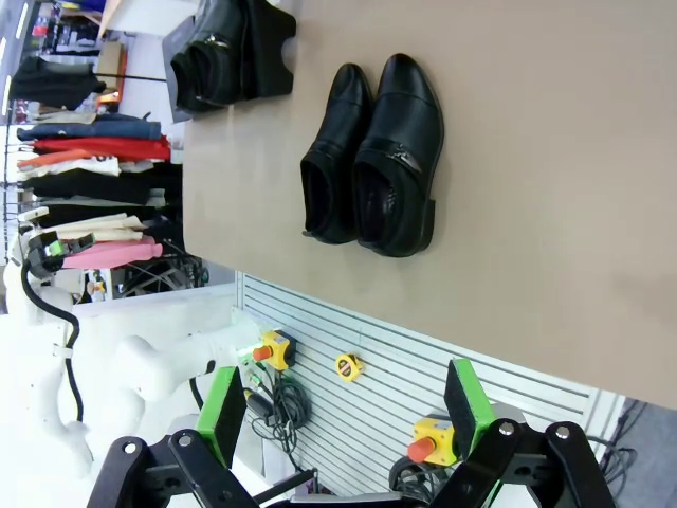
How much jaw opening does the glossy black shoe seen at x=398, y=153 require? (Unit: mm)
98mm
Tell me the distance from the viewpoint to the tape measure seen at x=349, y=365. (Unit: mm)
810mm
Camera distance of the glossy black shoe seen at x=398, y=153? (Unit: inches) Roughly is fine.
17in
